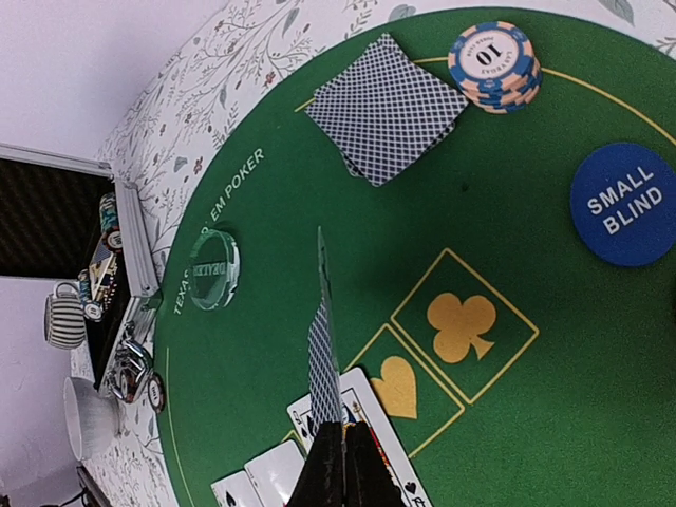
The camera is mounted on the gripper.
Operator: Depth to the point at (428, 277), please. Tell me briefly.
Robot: I'd say 157 millimetres.
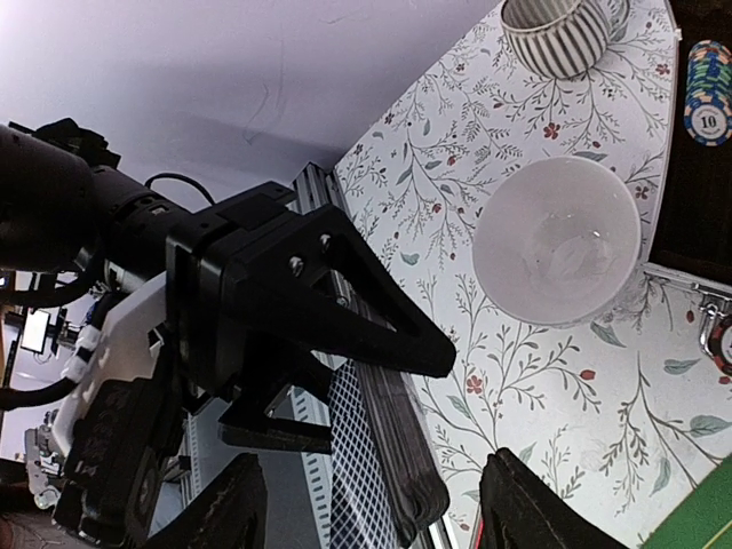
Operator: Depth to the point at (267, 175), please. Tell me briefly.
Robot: I'd say 633 millimetres.
